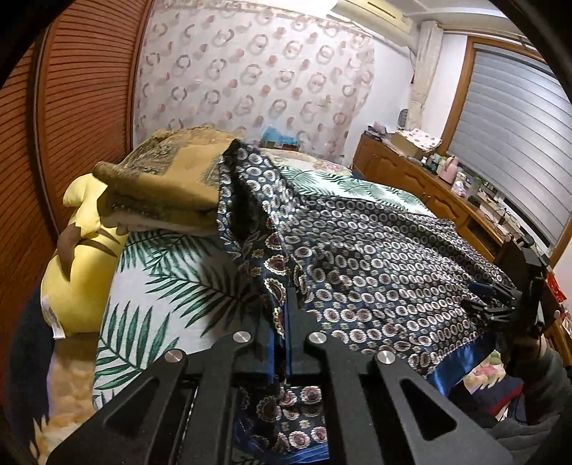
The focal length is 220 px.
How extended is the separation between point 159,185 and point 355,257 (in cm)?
23.5

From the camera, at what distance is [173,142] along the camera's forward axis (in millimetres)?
311

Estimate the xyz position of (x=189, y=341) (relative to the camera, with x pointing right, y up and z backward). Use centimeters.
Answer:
(-7.0, -7.6, -14.8)

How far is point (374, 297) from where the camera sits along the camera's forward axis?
0.22 m

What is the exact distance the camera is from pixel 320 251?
0.816 ft

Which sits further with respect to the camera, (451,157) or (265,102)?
(265,102)

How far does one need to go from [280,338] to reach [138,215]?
0.678ft

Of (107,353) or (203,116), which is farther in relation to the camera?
(203,116)

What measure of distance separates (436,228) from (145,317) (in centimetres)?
50.5

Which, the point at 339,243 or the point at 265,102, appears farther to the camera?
the point at 265,102

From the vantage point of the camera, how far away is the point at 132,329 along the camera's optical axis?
0.14m

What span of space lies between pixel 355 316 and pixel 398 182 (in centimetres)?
180.1

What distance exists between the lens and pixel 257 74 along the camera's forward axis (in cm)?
156.4

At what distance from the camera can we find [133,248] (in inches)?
8.05

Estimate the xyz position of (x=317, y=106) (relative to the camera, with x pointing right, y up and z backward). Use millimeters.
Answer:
(353, 1306, -1833)

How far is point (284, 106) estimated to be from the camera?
1.79m

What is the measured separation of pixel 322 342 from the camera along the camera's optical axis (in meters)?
0.07
